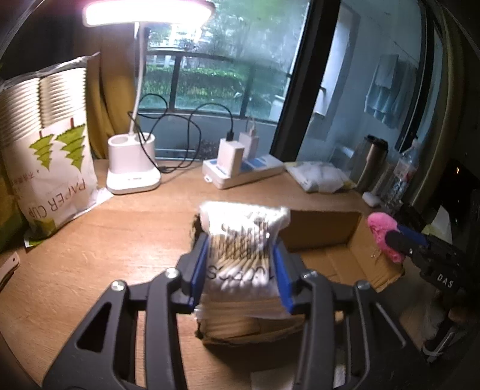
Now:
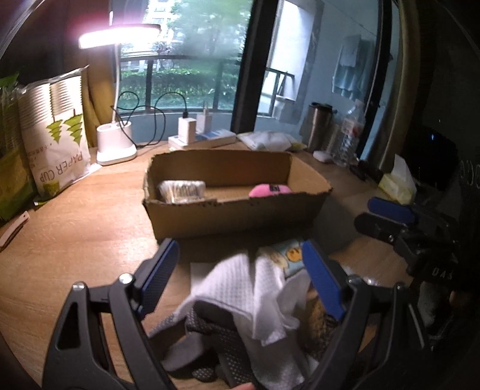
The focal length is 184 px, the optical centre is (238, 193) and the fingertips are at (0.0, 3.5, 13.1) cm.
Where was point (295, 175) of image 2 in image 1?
[359, 240]
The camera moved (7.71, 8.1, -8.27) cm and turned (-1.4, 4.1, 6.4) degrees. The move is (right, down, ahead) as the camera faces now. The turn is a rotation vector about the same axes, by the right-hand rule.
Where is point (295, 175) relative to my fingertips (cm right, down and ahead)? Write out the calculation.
Same point in image 1: (359, 240)
Lens distortion: too large to triangulate
Depth by eye ≈ 34.6 cm
Right of the camera ≈ 11.1 cm
Down from the camera ≈ -3.5 cm
From the fingertips = (right, down, depth) - fingertips = (11.1, -3.5, 34.6) - (0.0, 3.5, 13.1) = (11.1, -7.0, 21.5) cm
Would the fingertips close on that exact spot? no
